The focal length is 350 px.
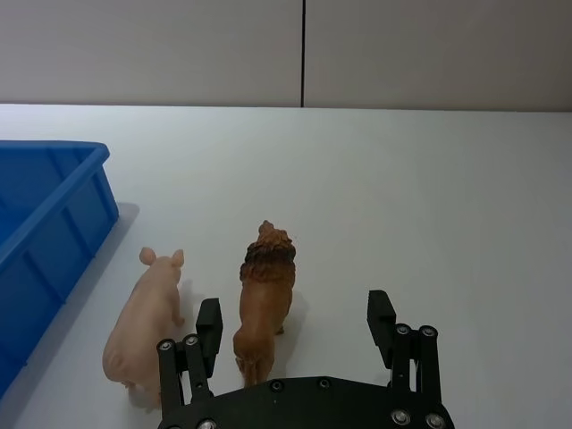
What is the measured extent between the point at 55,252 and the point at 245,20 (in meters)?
0.38

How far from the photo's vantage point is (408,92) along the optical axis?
1.681 ft

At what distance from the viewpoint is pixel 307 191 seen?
0.37 meters

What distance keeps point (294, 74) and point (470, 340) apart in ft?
1.35

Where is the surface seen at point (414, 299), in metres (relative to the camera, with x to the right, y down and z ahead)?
(0.097, 0.064, 0.264)

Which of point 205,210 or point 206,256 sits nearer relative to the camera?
point 206,256

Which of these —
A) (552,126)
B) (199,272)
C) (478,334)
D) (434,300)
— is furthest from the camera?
(552,126)

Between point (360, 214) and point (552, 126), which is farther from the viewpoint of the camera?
point (552, 126)

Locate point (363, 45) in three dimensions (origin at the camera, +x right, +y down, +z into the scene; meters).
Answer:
(0.107, -0.231, 0.477)

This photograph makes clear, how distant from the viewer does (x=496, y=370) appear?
220 millimetres

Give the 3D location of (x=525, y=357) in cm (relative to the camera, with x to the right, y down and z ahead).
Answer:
(15.7, 9.3, 22.7)

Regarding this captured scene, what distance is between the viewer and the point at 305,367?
224 millimetres

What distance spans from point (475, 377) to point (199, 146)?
0.37 metres

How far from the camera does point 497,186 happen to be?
374 mm

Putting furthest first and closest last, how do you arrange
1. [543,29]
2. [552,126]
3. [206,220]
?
[552,126] > [543,29] > [206,220]

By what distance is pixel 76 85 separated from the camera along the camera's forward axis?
53.8 centimetres

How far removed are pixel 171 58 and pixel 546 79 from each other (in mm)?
527

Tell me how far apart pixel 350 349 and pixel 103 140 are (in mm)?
406

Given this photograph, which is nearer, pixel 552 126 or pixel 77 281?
pixel 77 281

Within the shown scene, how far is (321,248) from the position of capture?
0.31 meters

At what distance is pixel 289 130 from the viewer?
474mm

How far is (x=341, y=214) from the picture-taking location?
341mm

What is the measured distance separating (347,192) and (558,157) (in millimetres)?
268
